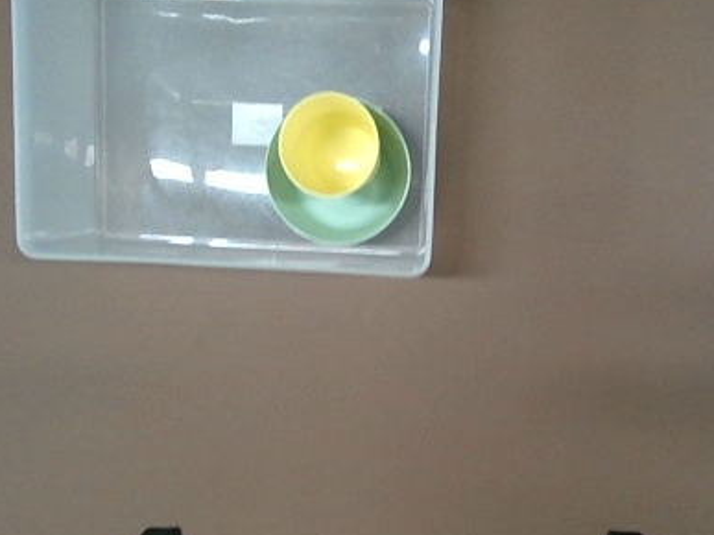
The box at pixel <47, 96> is how far from the camera?
Answer:
around 0.609 m
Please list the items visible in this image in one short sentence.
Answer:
A yellow cup and a green bowl or plate are inside a clear plastic bin on a brown surface.
Say the depth of pixel <506, 187>.
Answer:
around 0.610 m
How far off is pixel <253, 439> from whoever took this picture?
Answer:
around 0.663 m
I'd like the distance from the camera to pixel <558, 462>.
Answer:
around 0.615 m
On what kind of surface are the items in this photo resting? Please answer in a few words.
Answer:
A plain brown surface.
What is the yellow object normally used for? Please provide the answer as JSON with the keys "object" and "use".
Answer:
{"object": "yellow cup", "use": "holding beverages for drinking"}
